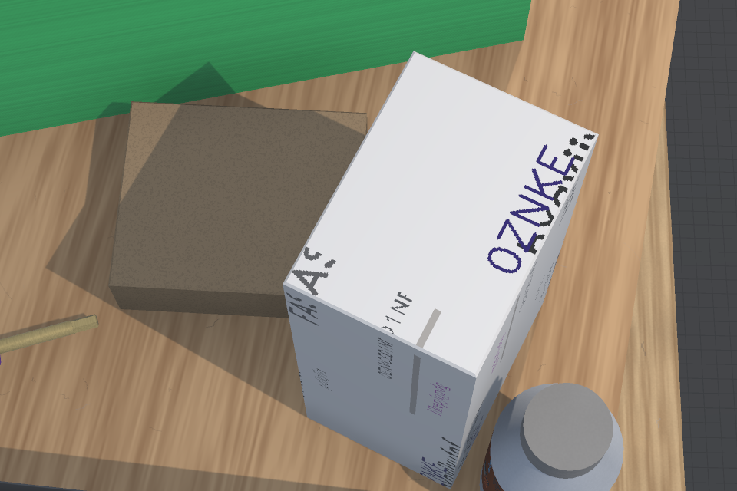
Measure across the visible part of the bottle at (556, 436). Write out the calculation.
Actual size ~ 4.6 cm
Edges: (491, 436), (622, 436)
Size in pixels = 622 - 491 = 131 px
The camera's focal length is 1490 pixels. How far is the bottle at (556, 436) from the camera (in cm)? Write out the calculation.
Distance = focal length * actual size / size in pixels = 1490 * 4.6 / 131 = 52.3 cm
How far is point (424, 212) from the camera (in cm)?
45.4
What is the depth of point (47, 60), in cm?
59.5
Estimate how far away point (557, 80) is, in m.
0.655
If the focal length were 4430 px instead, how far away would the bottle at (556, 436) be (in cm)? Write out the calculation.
Distance = focal length * actual size / size in pixels = 4430 * 4.6 / 131 = 155.6 cm
